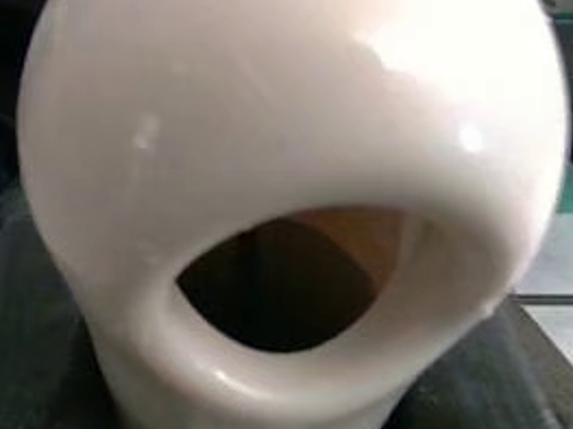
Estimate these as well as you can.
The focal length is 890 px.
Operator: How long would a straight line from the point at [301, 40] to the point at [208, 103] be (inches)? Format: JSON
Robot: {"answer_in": 0.3}
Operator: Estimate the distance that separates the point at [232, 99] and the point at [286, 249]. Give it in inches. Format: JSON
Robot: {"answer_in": 0.5}
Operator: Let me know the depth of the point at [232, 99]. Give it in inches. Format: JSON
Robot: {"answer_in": 2.2}
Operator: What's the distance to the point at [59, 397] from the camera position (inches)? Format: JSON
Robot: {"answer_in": 2.5}
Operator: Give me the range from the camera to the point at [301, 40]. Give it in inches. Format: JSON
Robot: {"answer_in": 2.3}
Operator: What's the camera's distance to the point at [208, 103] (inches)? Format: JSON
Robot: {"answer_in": 2.2}
